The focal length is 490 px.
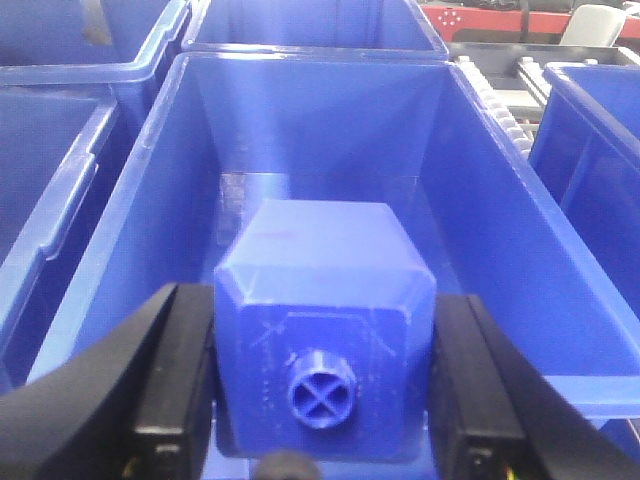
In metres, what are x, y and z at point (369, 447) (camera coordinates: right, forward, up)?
(0.012, 0.097, -0.045)

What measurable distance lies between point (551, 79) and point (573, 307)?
374mm

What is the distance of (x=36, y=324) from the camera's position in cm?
33.7

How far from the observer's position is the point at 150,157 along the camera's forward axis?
16.86 inches

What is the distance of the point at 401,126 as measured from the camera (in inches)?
26.18

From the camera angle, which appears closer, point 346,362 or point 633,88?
point 346,362

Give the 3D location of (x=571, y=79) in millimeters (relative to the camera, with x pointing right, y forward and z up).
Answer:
(317, 597, 166)

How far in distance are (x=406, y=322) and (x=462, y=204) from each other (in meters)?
0.49

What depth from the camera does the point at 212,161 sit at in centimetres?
66.5

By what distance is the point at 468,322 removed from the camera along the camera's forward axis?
3.97 inches

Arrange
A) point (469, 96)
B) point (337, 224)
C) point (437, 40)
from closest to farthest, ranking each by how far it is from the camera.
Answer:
1. point (337, 224)
2. point (469, 96)
3. point (437, 40)

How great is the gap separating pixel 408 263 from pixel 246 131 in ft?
1.93

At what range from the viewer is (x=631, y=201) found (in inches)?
18.52

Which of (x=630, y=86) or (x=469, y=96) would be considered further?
(x=630, y=86)

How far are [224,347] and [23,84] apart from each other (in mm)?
525

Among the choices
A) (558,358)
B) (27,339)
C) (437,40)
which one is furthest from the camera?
(437,40)

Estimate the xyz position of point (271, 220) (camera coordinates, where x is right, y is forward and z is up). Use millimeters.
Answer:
(-9, 122, -1)

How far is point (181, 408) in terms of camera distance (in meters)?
0.08

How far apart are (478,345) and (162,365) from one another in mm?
59

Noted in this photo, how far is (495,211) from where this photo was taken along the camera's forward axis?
470mm

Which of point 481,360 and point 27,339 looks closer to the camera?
point 481,360

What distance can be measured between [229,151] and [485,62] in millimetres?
725

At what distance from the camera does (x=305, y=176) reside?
0.70 m
